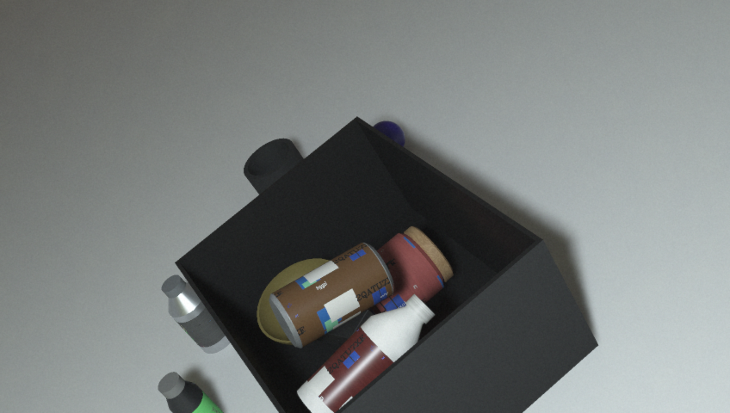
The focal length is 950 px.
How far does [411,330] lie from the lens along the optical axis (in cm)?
94.7

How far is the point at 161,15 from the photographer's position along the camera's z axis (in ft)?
7.726

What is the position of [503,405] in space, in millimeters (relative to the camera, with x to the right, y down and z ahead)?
(142, 205, 981)

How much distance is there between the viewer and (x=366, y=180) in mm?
1279

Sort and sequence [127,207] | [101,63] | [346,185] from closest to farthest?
[346,185] → [127,207] → [101,63]

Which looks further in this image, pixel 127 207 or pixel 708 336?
pixel 127 207

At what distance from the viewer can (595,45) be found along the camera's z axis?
140.3 centimetres

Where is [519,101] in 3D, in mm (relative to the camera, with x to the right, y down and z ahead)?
(226, -154, 1393)

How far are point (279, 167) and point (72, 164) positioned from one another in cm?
68.2

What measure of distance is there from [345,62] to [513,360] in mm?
893

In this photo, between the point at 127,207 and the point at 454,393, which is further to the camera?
the point at 127,207

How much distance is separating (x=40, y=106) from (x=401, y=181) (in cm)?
135.2

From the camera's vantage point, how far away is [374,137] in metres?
1.210

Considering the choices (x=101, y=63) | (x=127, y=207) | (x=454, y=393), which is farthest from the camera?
(x=101, y=63)

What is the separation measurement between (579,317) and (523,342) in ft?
0.231

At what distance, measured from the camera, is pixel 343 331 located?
1.028 m

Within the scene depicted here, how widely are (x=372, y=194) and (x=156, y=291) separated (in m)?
0.419

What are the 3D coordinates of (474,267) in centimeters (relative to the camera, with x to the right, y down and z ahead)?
(13.7, 7.6, 118.5)

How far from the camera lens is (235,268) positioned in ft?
4.059

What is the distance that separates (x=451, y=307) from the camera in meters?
1.155

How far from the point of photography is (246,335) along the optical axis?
4.218 feet

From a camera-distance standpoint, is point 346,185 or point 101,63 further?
point 101,63

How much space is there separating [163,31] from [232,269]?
119.0 cm
